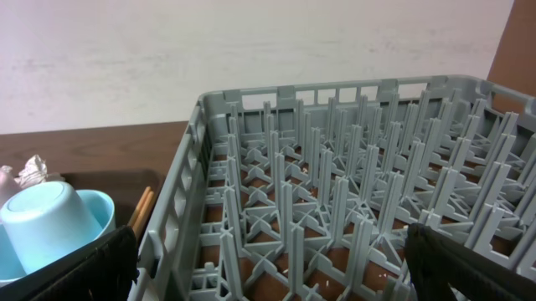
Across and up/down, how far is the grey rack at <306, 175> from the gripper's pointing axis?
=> 5.7 centimeters right / 12.6 centimeters down.
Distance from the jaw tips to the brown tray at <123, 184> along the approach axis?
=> About 28.0 centimeters.
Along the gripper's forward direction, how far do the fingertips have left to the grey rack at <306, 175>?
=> About 27.1 centimeters.
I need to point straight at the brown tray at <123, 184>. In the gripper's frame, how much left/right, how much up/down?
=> 21.9 centimeters left / 14.9 centimeters down.
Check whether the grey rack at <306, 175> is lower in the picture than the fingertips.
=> No.
